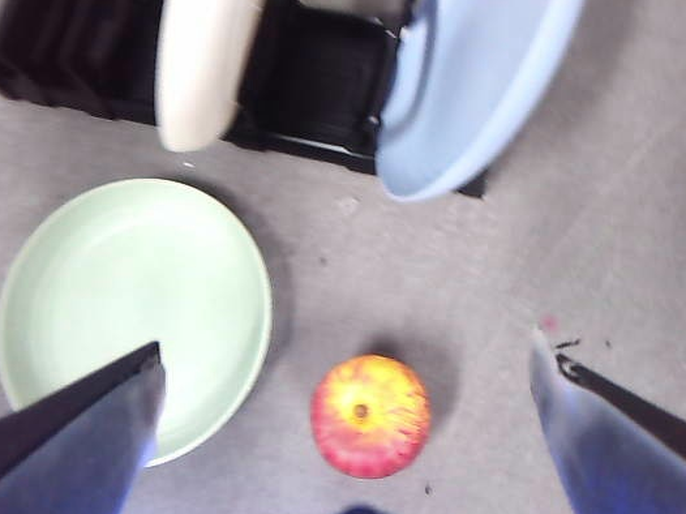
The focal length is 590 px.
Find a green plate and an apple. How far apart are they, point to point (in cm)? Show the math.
Green plate: pixel (132, 299), depth ≈ 43.4 cm
Apple: pixel (371, 414), depth ≈ 33.3 cm
Gap across the image ≈ 18.1 cm
Depth gap = 43.4 − 33.3 = 10.1 cm
Total distance = √(gap across the image² + depth gap²) = √(18.1² + 10.1²) = 20.7 cm
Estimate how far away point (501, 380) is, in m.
0.385
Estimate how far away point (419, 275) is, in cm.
40.8
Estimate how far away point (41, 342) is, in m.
0.427
